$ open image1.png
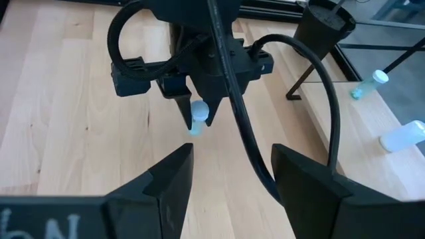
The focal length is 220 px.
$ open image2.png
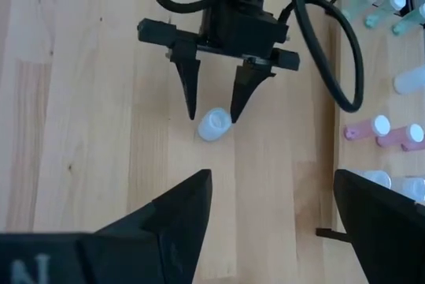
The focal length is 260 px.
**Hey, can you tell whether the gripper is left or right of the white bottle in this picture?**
left

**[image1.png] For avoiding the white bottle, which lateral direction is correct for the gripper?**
left

